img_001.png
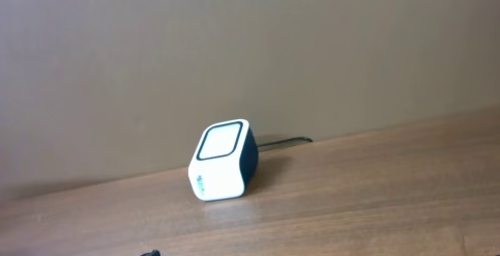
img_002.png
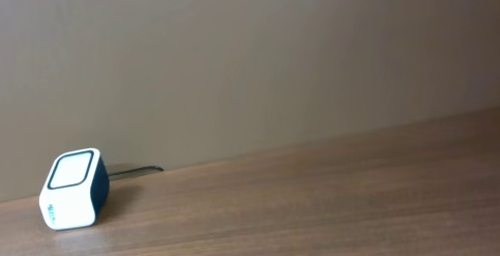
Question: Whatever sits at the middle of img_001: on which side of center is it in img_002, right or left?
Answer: left

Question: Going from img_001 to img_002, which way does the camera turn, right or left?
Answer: right

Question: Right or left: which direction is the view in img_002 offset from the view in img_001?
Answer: right

